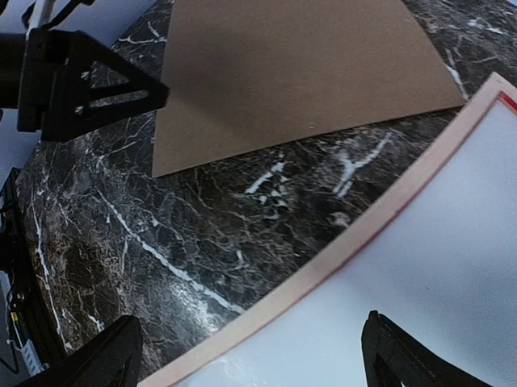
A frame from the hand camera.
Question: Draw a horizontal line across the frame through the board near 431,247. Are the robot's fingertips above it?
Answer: No.

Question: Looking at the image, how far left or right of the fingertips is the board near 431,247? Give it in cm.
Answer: Right: 12.8 centimeters.

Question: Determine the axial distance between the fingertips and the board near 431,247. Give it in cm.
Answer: 7.2 centimeters.

